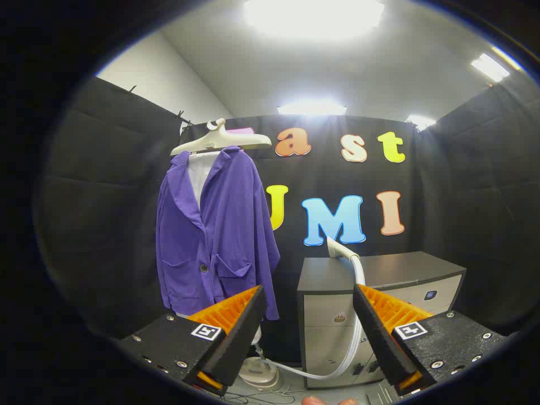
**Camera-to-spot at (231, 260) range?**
The spot at (231, 260) is at a depth of 472 millimeters.

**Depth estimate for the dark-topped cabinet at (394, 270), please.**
Relative to the camera, the dark-topped cabinet at (394, 270) sits at a depth of 406 millimeters.

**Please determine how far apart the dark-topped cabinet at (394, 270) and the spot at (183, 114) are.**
The Euclidean distance from the dark-topped cabinet at (394, 270) to the spot at (183, 114) measures 1819 millimeters.

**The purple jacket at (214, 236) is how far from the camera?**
The distance between the lens and the purple jacket at (214, 236) is 472 millimeters.

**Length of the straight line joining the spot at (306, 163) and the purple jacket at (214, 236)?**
Going straight from the spot at (306, 163) to the purple jacket at (214, 236) covers 771 millimeters.

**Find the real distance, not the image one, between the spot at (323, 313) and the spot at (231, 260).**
As the crow flies, the spot at (323, 313) to the spot at (231, 260) is 294 millimeters.

